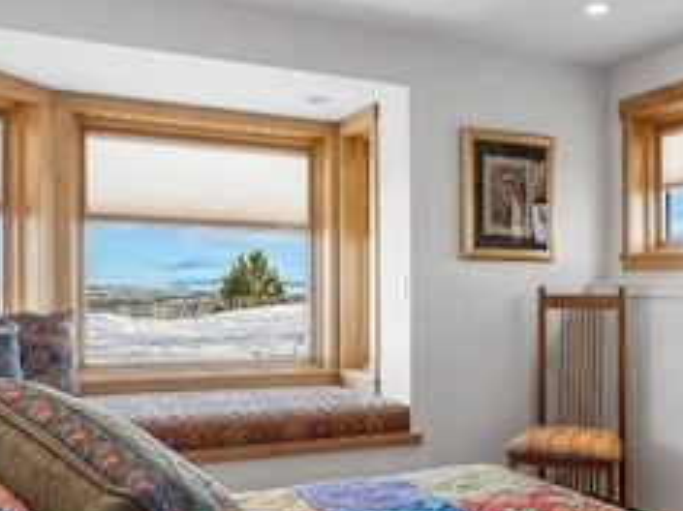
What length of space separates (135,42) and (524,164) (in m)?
2.00

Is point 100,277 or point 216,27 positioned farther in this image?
point 100,277

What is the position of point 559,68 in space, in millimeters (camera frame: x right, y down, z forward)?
(1214, -1022, 4370)

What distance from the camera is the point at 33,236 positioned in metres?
4.21

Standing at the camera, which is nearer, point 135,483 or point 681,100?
point 135,483

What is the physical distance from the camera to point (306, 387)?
15.3 feet

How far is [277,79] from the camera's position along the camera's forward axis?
13.0 feet

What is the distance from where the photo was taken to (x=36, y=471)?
57.3 inches

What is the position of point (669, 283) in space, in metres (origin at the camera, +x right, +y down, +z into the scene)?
(1.67, 0.14, 3.92)

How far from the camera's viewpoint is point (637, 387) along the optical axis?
4.05 meters

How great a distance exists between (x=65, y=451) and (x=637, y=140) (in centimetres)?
363

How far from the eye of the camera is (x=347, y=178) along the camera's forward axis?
15.9 ft

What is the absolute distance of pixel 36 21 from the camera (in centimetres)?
338

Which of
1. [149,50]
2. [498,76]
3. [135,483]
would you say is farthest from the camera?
[498,76]

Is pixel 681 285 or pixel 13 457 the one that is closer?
pixel 13 457

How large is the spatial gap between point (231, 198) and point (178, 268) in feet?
1.63

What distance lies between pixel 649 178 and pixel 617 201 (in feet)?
0.69

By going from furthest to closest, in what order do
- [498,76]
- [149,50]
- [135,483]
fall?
[498,76], [149,50], [135,483]

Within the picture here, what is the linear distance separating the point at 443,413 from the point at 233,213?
1.70 metres

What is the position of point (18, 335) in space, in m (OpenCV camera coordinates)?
(-1.41, 0.37, 3.77)

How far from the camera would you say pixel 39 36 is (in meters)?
3.40

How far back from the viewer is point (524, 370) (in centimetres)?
422

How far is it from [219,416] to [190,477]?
217 centimetres
